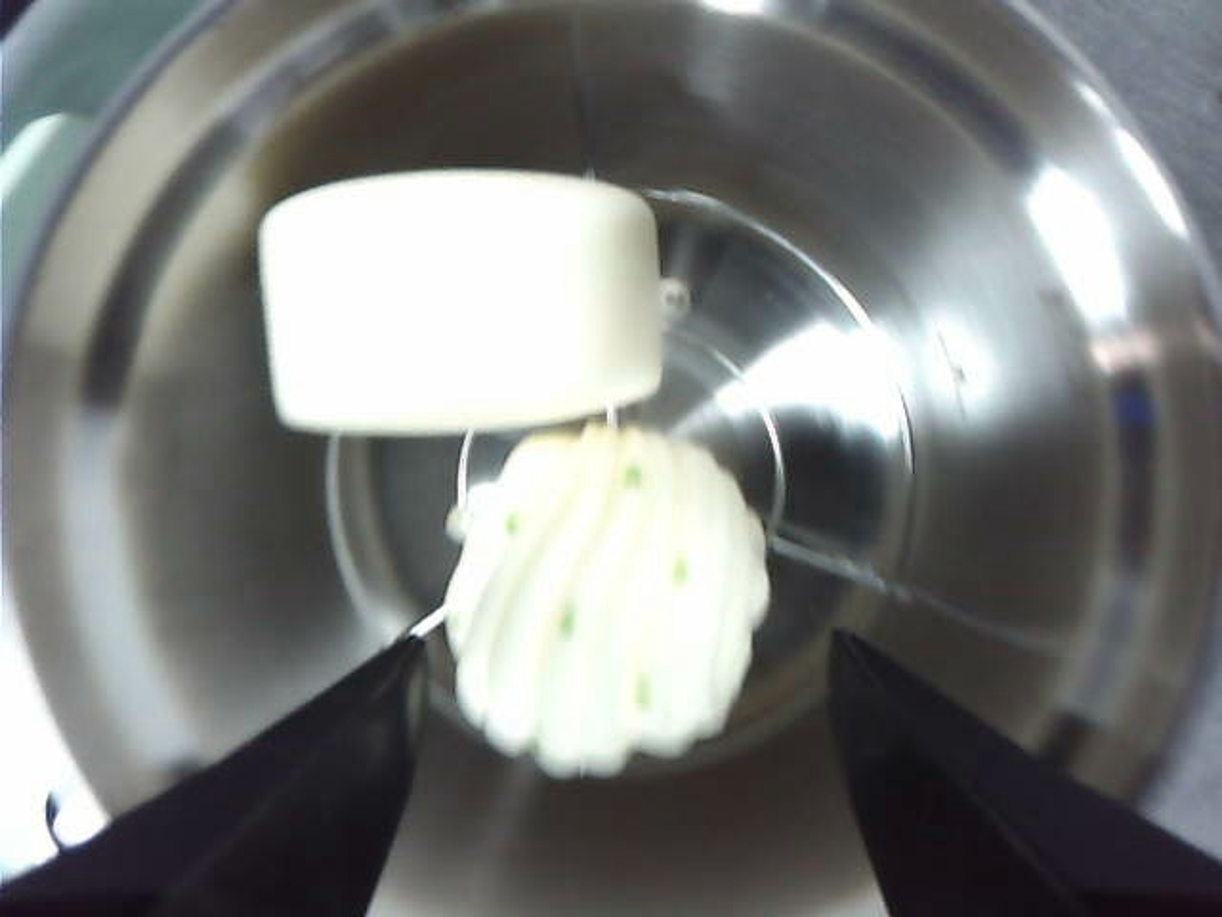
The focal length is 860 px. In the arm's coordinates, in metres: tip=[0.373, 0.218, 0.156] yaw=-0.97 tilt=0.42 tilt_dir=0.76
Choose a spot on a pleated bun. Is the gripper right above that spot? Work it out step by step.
Pleated bun: at (608, 597)
Going straight down, the gripper lands at: (634, 657)
Gap right in the picture ~ -0.005 m
Gap up in the picture ~ 0.009 m
Picture right, in the arm's axes = (cos(yaw), sin(yaw)) = (cos(-0.97), sin(-0.97)) = (0.565, -0.825)
Picture up, in the arm's axes = (-sin(yaw), cos(yaw)) = (0.825, 0.565)
Move = gap right * picture right + gap up * picture up = -0.005 * (0.565, -0.825) + 0.009 * (0.825, 0.565) = (0.005, 0.009) m
New position = tip + move = (0.373, 0.218) + (0.005, 0.009) = (0.378, 0.227) m
Distance to move = sqrt(0.005**2 + 0.009**2) = 0.010 m
Lined up (within 0.02 m)? 0.010 < 0.02, so yes
